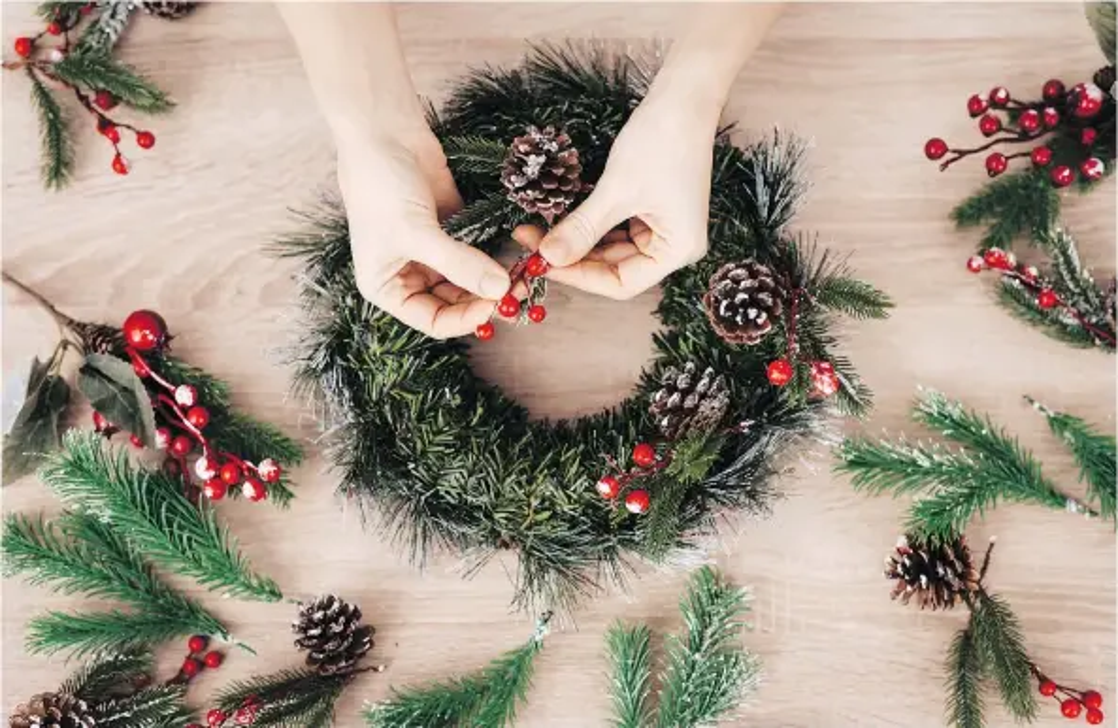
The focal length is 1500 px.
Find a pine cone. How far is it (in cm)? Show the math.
Location: (932, 572)
Endpoints: (885, 568), (977, 576)
Span in the image = sqrt((977 - 885)^2 + (576 - 568)^2) = 92 px
Real span ≈ 6.2 cm
Depth = focal length * real span / span in the image = 1500 * 6.2 / 92 = 101.1 cm
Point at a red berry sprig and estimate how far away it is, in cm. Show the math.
Location: (1032, 129)
Endpoints: (924, 144), (1111, 121)
Span in the image = sqrt((1111 - 924)^2 + (144 - 121)^2) = 188 px
Real span ≈ 12.8 cm
Depth = focal length * real span / span in the image = 1500 * 12.8 / 188 = 102.1 cm
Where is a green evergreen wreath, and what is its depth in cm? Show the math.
Location: (555, 466)
Endpoints: (334, 466), (815, 246)
Span in the image = sqrt((815 - 334)^2 + (466 - 246)^2) = 529 px
Real span ≈ 34.5 cm
Depth = focal length * real span / span in the image = 1500 * 34.5 / 529 = 97.8 cm
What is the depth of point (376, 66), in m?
0.958
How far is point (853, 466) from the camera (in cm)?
101.7
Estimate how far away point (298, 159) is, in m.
1.053
